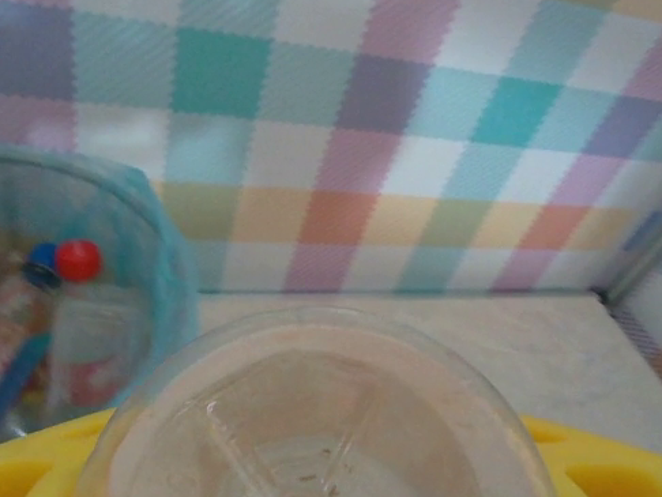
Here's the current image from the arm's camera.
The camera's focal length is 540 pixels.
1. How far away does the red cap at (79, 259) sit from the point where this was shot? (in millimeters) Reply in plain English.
Approximately 369 mm.
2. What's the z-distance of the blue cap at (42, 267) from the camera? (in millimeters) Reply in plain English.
376 mm, roughly.
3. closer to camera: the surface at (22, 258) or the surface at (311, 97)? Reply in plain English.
The surface at (22, 258) is in front.
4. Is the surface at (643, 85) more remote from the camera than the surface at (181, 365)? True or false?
True
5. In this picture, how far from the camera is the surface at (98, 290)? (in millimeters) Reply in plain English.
I'd estimate 368 mm.
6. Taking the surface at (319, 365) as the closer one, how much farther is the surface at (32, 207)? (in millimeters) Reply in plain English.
The gap is 307 mm.
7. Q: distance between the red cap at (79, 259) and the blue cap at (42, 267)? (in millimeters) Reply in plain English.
~32 mm
